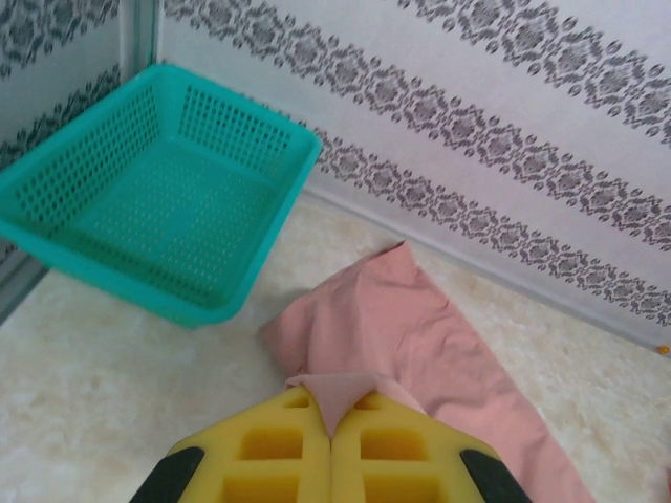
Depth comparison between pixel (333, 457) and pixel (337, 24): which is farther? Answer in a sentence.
Between pixel (333, 457) and pixel (337, 24), the object deeper in the scene is pixel (337, 24).
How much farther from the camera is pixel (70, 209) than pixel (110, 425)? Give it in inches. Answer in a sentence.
Along the optical axis, pixel (70, 209) lies beyond pixel (110, 425) by 3.7 inches.
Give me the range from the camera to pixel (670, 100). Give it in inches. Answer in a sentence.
Along the camera's viewing axis, pixel (670, 100) is 19.4 inches out.
